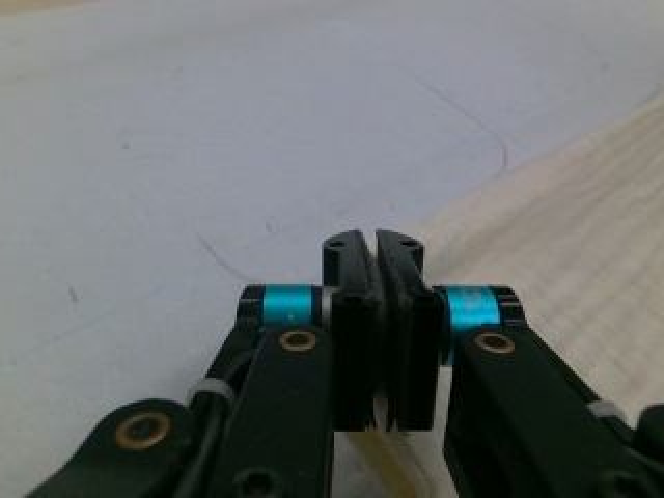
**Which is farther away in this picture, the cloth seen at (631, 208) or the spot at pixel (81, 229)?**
the cloth seen at (631, 208)

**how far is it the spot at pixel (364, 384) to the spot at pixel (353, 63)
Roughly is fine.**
206 millimeters

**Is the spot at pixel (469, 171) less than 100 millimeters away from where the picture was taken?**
no

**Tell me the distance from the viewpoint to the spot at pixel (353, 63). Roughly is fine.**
245 millimeters

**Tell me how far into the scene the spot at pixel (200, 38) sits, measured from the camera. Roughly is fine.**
245 millimeters

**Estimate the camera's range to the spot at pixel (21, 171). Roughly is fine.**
167 millimeters

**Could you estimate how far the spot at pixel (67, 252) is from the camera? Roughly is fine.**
146 millimeters

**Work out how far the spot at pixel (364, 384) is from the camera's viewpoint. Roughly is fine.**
80 millimeters

